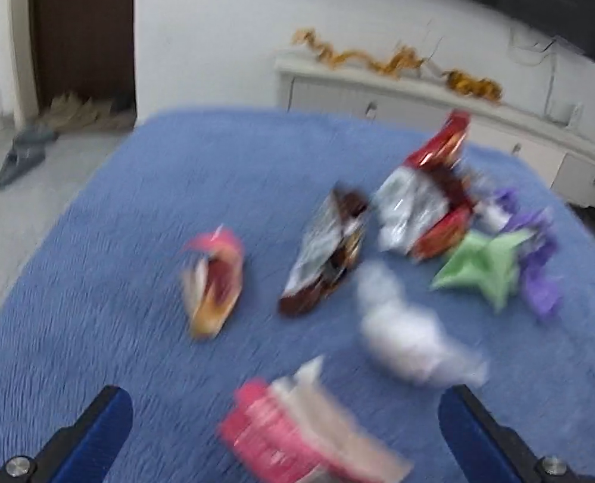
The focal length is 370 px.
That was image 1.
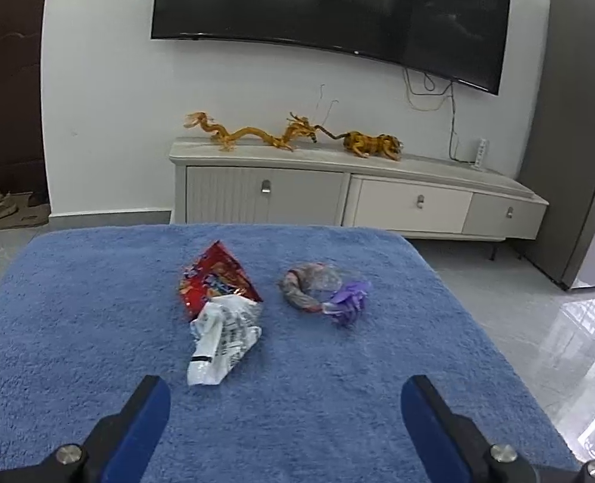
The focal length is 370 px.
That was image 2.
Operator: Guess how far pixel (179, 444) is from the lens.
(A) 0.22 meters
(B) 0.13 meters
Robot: A
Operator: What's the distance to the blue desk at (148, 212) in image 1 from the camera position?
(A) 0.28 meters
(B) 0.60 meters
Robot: A
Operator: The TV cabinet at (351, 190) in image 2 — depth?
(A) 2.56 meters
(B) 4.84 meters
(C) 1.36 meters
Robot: C
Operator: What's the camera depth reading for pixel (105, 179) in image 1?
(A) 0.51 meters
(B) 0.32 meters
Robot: B
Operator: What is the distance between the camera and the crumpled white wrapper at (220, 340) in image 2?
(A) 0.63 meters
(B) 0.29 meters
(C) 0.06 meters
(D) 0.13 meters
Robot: B
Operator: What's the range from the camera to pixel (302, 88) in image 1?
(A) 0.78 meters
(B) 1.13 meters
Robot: B
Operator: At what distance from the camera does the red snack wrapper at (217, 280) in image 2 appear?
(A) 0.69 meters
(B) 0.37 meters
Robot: B
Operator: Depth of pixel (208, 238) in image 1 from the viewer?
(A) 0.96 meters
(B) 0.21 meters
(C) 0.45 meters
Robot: B
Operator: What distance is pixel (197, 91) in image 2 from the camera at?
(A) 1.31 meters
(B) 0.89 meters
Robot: A
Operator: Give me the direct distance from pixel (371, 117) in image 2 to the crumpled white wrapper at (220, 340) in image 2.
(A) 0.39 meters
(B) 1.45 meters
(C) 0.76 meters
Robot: B
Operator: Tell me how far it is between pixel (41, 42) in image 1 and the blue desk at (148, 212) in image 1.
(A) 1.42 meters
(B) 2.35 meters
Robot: B
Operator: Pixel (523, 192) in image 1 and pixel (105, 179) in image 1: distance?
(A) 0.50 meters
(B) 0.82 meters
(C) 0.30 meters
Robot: A
